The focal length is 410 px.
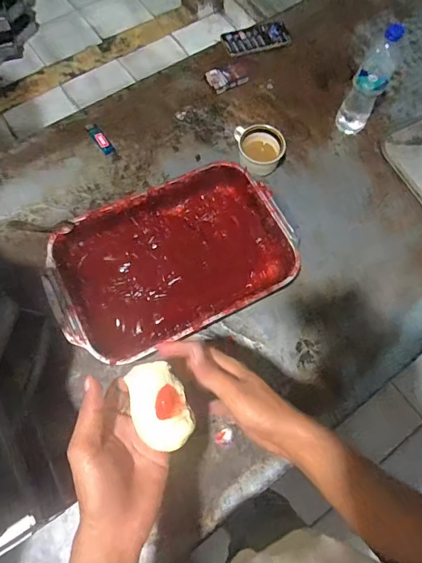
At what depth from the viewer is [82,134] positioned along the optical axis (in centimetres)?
94.1

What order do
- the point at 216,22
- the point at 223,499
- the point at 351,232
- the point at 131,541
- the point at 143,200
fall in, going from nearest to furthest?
the point at 131,541
the point at 223,499
the point at 143,200
the point at 351,232
the point at 216,22

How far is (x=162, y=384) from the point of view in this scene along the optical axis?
1.285 feet

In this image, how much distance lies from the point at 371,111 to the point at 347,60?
0.189 meters

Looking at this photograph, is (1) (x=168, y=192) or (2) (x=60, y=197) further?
(2) (x=60, y=197)

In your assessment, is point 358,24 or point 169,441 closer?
point 169,441

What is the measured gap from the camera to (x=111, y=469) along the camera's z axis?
1.137 ft

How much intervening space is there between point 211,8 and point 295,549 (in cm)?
226.1

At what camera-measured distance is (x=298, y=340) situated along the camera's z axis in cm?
74.2

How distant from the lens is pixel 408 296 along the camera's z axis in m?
0.783

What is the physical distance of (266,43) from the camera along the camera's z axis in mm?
984

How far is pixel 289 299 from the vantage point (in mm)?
760

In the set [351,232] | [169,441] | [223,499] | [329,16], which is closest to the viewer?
[169,441]

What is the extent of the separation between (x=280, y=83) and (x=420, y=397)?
1163 millimetres

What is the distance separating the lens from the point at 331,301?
2.537ft

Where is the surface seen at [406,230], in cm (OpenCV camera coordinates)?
(39.4, -10.3, 83.2)

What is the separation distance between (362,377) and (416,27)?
86.0 centimetres

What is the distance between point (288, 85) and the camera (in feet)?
3.117

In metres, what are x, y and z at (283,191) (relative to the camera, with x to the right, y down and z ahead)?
(0.150, -0.187, 0.855)

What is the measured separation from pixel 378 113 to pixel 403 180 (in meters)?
0.166

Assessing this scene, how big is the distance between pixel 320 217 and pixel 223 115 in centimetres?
31.3

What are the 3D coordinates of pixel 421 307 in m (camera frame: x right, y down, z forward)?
(0.399, 0.049, 0.779)

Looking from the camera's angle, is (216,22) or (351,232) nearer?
(351,232)
